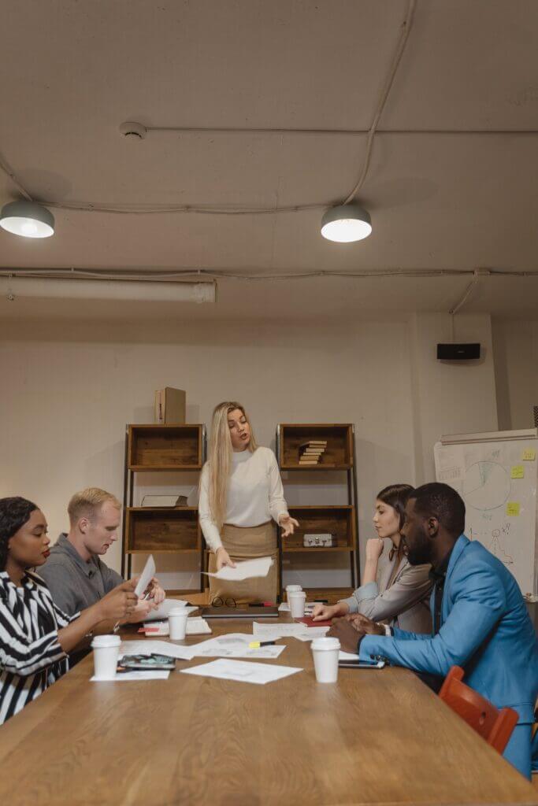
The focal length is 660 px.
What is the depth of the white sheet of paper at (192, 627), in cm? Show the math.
Edge pixels: (139, 630), (209, 626)
Physical size ≈ 25.4 cm
Size in pixels = sqrt((209 - 139)^2 + (630 - 626)^2) = 70 px
Depth = focal length * physical size / size in pixels = 660 * 25.4 / 70 = 239.5 cm
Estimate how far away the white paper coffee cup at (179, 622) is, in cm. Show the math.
Edge pixels: (178, 607), (178, 641)
Physical size ≈ 11.4 cm
Size in pixels = 641 - 607 = 34 px
Depth = focal length * physical size / size in pixels = 660 * 11.4 / 34 = 221.3 cm
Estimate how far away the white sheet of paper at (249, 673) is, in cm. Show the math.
Edge pixels: (181, 672), (301, 668)
Physical size ≈ 31.3 cm
Size in pixels = sqrt((301 - 181)^2 + (672 - 668)^2) = 120 px
Depth = focal length * physical size / size in pixels = 660 * 31.3 / 120 = 172.2 cm
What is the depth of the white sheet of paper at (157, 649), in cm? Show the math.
Edge pixels: (120, 646), (193, 652)
Physical size ≈ 22.2 cm
Size in pixels = sqrt((193 - 120)^2 + (652 - 646)^2) = 73 px
Depth = focal length * physical size / size in pixels = 660 * 22.2 / 73 = 200.7 cm
